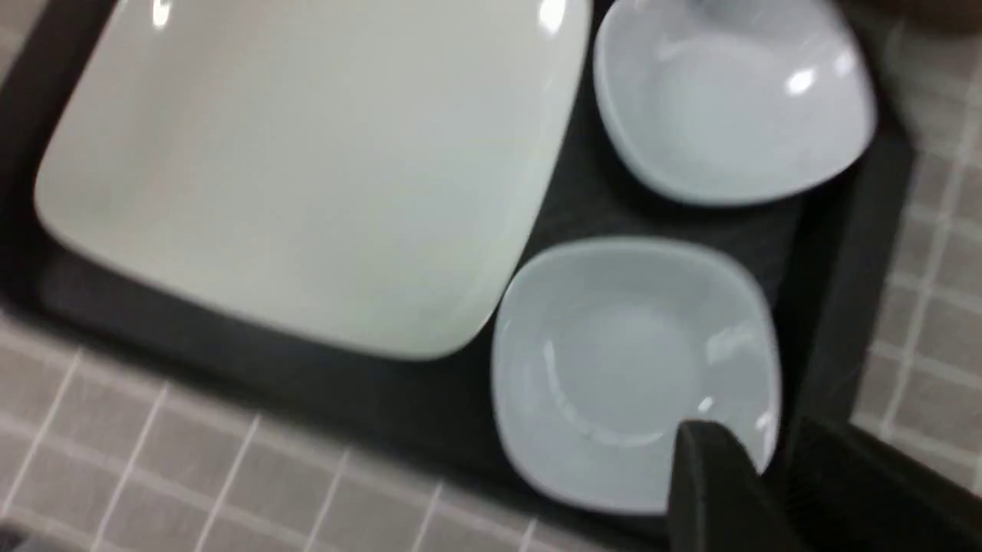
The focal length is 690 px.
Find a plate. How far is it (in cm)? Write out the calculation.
Location: (301, 154)
Edge pixels: (36, 179), (548, 179)
Size in pixels = 548 − 36 = 512 px
True size ≈ 25.2 cm
Distance = focal length × true size / size in pixels = 690 × 25.2 / 512 = 34.0 cm
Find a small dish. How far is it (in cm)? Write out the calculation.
Location: (635, 349)
Edge pixels: (492, 376), (779, 376)
Size in pixels = 779 − 492 = 287 px
True size ≈ 13.4 cm
Distance = focal length × true size / size in pixels = 690 × 13.4 / 287 = 32.2 cm
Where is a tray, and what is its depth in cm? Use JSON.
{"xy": [809, 240], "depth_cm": 35.1}
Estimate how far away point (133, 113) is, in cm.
36.3
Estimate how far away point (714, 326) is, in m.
0.339
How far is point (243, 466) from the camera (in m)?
0.344
